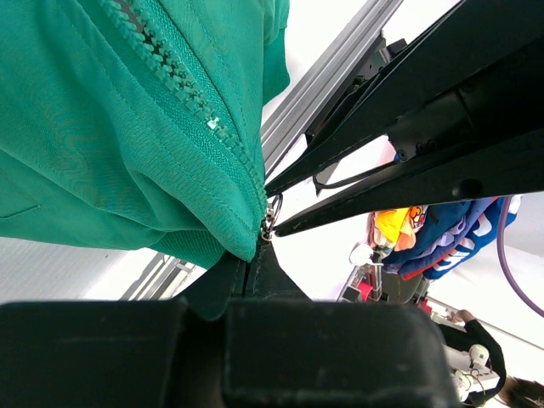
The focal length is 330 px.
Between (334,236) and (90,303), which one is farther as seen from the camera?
(334,236)

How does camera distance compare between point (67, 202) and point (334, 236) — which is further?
point (334, 236)

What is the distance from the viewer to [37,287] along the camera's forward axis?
19.3cm

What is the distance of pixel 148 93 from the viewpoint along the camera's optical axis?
4.31 inches

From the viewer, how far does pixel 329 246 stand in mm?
587

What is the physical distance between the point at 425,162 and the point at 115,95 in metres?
0.111

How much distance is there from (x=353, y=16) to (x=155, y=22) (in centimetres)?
35.5

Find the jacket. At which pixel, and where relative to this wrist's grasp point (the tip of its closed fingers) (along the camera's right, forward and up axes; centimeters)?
(103, 127), offset (-5.5, -2.6, 4.6)

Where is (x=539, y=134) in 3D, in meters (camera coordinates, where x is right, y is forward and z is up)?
(0.080, 0.097, 0.021)

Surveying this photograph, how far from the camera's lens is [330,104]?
1.336 ft

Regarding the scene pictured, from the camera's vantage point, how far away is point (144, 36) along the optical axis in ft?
0.345

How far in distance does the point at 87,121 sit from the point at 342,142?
0.096 m

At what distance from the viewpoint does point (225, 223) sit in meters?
0.106

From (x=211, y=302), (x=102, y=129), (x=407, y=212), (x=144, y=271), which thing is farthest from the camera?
(x=407, y=212)

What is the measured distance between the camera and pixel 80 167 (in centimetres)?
13.3

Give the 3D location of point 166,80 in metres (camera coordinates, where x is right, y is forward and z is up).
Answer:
(-0.032, 0.108, 0.041)

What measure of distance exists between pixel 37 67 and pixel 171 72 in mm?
51

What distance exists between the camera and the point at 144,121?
10.8 cm
